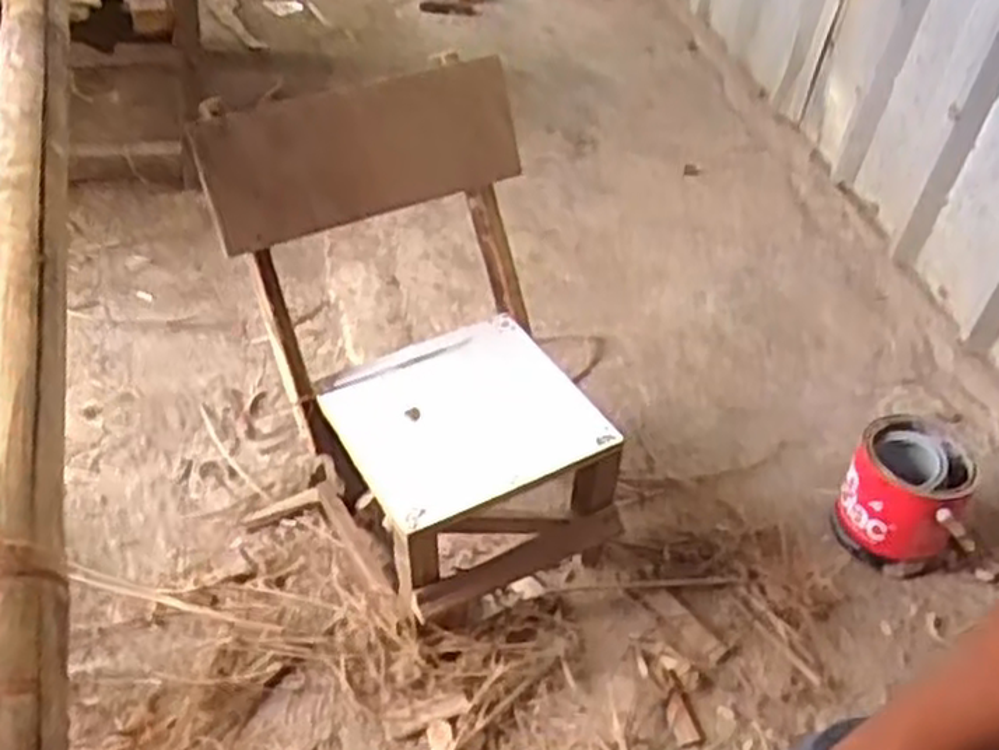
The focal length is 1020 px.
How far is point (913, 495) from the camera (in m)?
1.31
